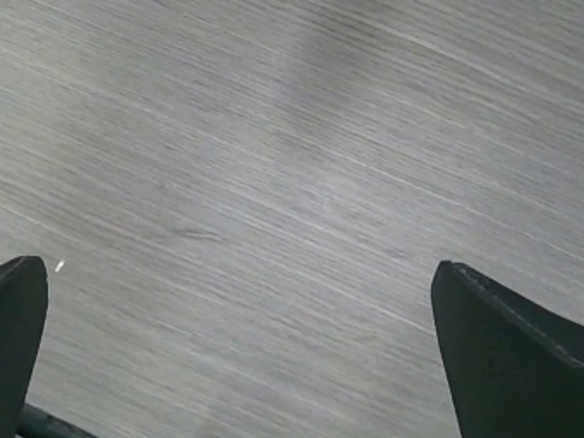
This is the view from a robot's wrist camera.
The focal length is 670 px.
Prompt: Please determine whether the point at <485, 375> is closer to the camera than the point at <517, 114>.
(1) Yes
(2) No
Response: (1) Yes

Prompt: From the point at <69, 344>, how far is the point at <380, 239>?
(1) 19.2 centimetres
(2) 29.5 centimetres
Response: (1) 19.2 centimetres

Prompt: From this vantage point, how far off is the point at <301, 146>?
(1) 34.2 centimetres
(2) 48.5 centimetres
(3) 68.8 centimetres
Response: (1) 34.2 centimetres

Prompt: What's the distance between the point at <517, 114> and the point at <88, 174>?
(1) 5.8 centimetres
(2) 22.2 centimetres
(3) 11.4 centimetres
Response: (2) 22.2 centimetres

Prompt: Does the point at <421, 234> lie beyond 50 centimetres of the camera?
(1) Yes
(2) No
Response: (2) No

